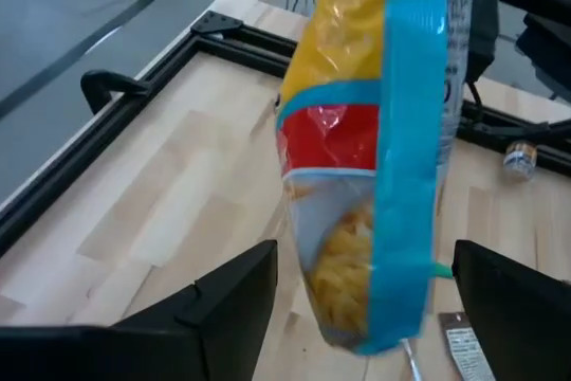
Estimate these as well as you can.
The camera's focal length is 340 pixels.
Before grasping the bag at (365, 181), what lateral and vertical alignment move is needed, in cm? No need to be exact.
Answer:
Left: 0 cm; up: 3 cm
